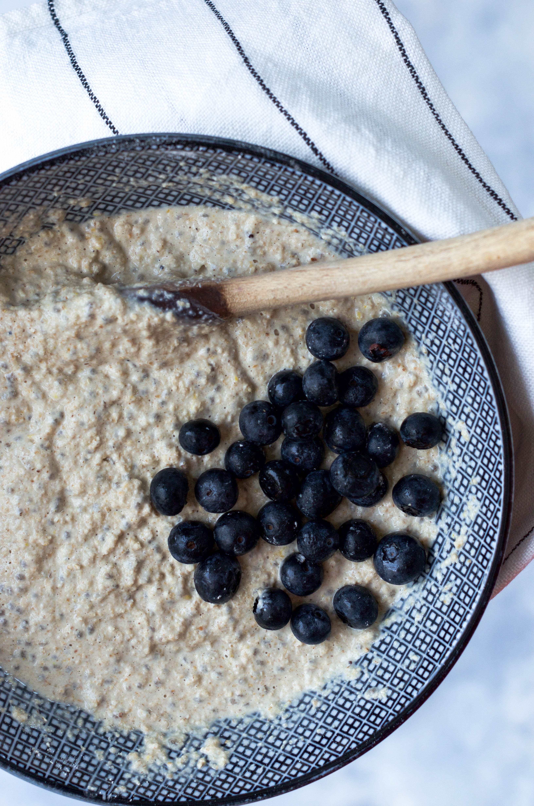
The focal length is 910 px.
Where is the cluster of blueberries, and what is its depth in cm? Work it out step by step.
Position in the image: (305, 486)
Opposite edges: (254, 614), (389, 319)
Apparent span = √((389 − 254)² + (614 − 319)²) = 324 px
Physical span ≈ 10.0 cm
Depth = focal length × physical span ÷ apparent span = 910 × 10.0 ÷ 324 = 28.1 cm
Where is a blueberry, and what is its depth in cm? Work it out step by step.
Position in the image: (399, 558)
Opposite edges: (385, 581), (411, 537)
Apparent span = √((411 − 385)² + (581 − 537)²) = 51 px
Physical span ≈ 1.6 cm
Depth = focal length × physical span ÷ apparent span = 910 × 1.6 ÷ 51 = 28.5 cm
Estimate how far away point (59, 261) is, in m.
0.278
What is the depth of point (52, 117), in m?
0.276
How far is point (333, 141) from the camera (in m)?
0.269
